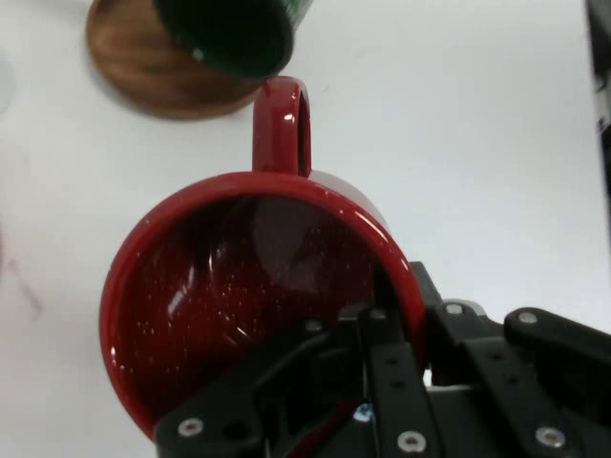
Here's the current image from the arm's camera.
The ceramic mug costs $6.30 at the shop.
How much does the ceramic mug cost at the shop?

The ceramic mug costs $6.30.

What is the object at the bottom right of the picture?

It is a black mechanical gripper with metal screws.

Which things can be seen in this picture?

Red mug, green cup, round wooden piece, black gripper

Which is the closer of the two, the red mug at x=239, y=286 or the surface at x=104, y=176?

The red mug at x=239, y=286.

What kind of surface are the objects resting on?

They are resting on a plain white surface.

